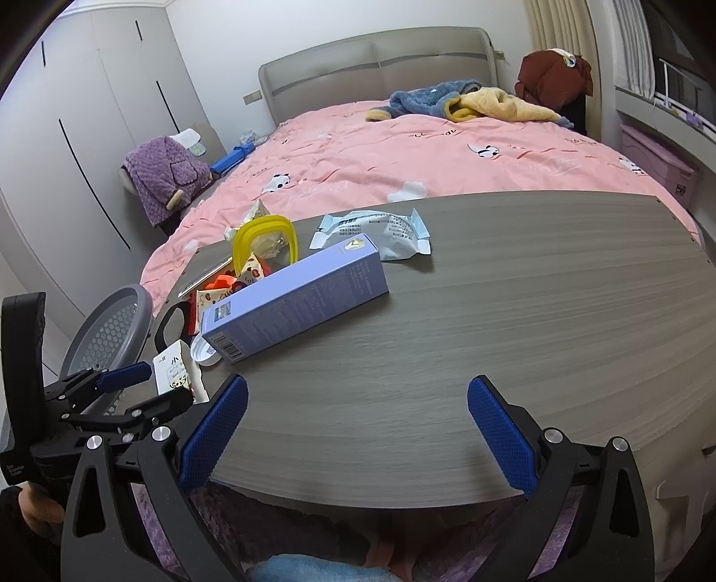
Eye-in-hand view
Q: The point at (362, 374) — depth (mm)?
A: 186mm
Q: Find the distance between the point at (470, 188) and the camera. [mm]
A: 429mm
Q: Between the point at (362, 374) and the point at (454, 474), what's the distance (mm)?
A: 92mm
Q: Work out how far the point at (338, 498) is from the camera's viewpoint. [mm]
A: 131mm
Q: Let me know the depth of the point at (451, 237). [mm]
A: 258mm
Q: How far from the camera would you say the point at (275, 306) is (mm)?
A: 197mm
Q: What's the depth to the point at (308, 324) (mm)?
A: 220mm
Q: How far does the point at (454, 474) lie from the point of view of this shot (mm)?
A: 126mm
